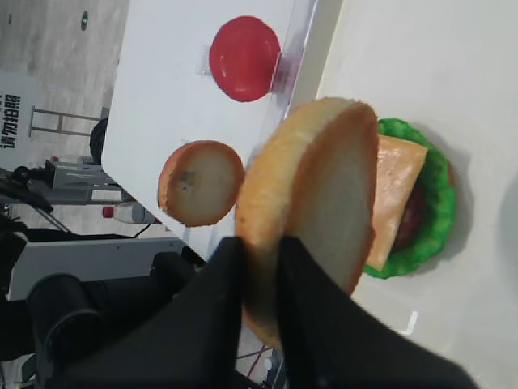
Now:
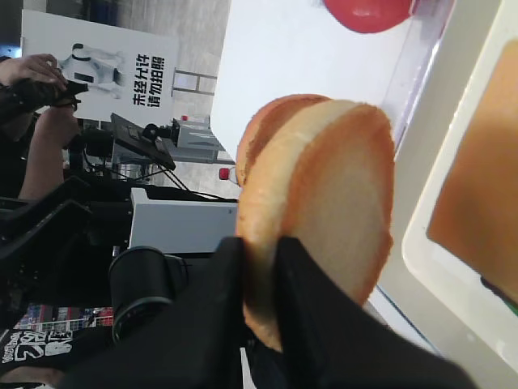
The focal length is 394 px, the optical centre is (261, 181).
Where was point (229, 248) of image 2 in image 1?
on the gripper
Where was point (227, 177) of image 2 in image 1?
[112, 215]
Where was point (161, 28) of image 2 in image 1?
[8, 63]
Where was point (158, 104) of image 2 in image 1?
[13, 145]
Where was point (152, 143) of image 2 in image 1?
[23, 186]
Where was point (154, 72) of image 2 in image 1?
[8, 111]
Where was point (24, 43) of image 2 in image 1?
out of view
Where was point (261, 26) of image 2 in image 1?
[152, 82]
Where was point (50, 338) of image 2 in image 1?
out of view
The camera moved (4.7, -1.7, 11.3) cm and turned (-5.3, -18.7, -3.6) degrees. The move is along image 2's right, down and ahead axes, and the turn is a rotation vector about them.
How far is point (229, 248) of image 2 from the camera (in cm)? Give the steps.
Same point in image 1: it moves with the camera, so can't triangulate
Depth ≈ 10.9 cm
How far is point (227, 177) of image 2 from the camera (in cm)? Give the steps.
Same point in image 1: (112, 215)
Lens distortion: small
Without the rotation = (112, 215) rotated by (5.3, 18.7, 3.6) degrees = (247, 172)
Shift in x = 247 - 227 = 20 px
Pixels from centre = 247 - 261 = -14 px
Depth = (focal length × move right - pixels from centre × move ahead) / shift = (394 × 4.7 - (-14) × 11.3) / 20 = (1851.8 - (-158.2)) / 20 = 2010 / 20 = 100.5 cm
